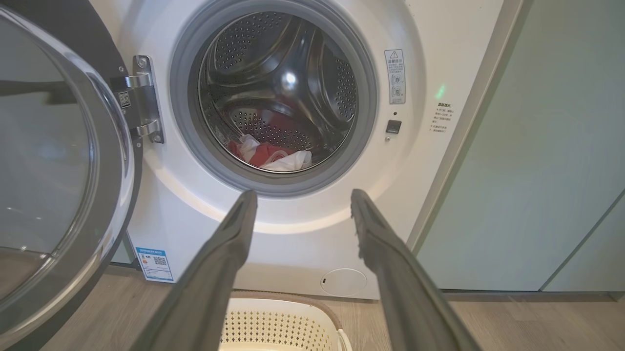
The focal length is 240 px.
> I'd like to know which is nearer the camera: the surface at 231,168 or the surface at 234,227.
the surface at 234,227
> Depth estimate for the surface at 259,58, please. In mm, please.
approx. 657 mm
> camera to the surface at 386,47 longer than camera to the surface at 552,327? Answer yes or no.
no
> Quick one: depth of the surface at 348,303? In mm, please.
approx. 637 mm
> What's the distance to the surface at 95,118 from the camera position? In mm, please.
approx. 263 mm
